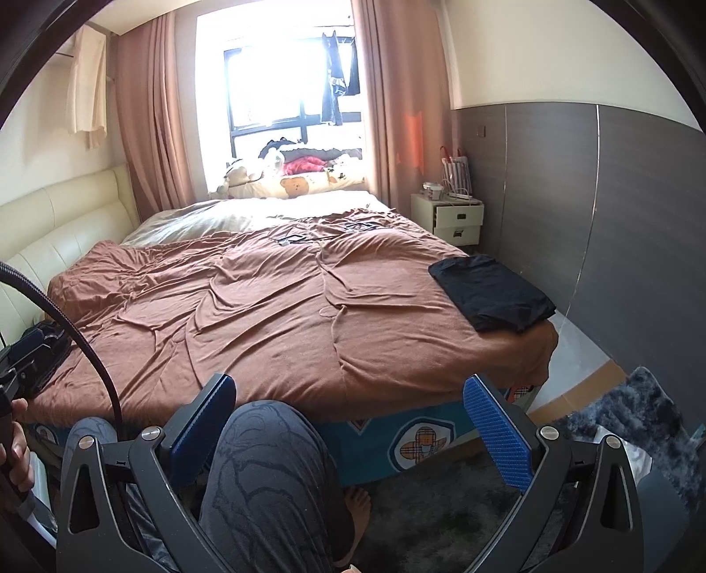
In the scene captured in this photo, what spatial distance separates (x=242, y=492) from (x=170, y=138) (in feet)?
5.059

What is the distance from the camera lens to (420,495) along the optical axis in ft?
1.847

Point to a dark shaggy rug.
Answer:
[617, 414]

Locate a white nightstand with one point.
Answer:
(457, 218)

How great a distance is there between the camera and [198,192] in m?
1.292

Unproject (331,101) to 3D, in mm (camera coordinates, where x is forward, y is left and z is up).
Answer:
(1371, 112, 1237)

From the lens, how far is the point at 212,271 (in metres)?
0.729

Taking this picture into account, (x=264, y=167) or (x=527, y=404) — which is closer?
(x=527, y=404)

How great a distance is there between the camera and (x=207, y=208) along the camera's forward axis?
113.2 centimetres

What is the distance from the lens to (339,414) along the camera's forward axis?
1.343ft

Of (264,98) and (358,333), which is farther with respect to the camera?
(264,98)

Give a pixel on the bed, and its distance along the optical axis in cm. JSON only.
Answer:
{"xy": [287, 318], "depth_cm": 53.7}

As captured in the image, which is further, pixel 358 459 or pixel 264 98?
pixel 264 98

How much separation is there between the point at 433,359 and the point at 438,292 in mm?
210

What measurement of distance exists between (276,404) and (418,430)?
28.5 cm

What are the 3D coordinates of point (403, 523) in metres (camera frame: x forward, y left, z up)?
(0.501, -0.128, -0.519)

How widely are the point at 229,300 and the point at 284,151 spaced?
1185mm

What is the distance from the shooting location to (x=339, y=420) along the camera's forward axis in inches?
16.37

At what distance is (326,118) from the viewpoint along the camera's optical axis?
1.456m

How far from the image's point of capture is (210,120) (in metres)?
1.219
